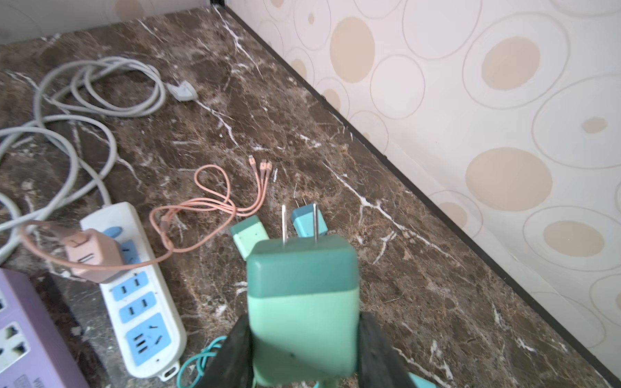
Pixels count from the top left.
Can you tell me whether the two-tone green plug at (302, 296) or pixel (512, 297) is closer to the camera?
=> the two-tone green plug at (302, 296)
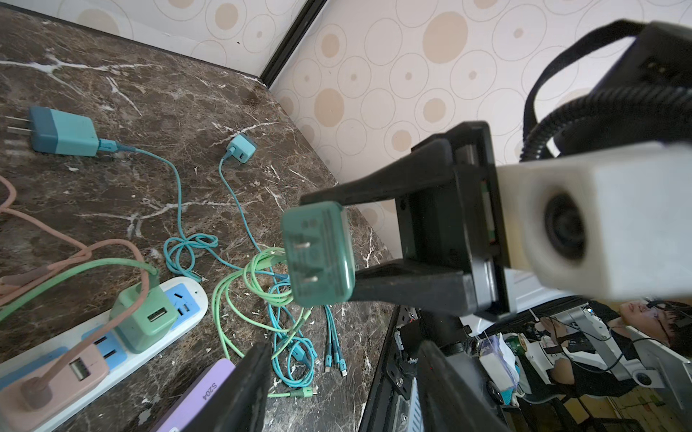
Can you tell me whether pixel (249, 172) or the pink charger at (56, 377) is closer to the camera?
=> the pink charger at (56, 377)
